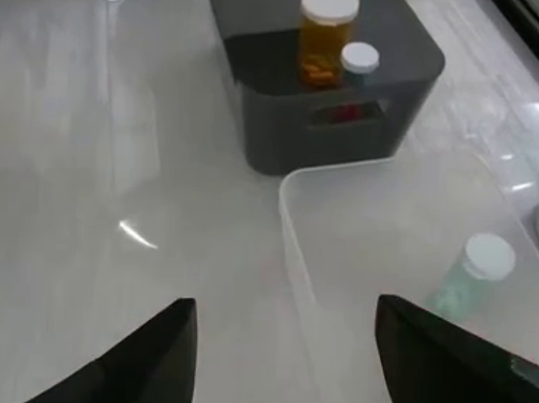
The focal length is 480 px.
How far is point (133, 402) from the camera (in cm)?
6.5
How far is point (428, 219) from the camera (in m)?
0.335
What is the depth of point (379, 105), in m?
0.306
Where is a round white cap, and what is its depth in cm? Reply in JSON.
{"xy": [360, 54], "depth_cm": 33.4}
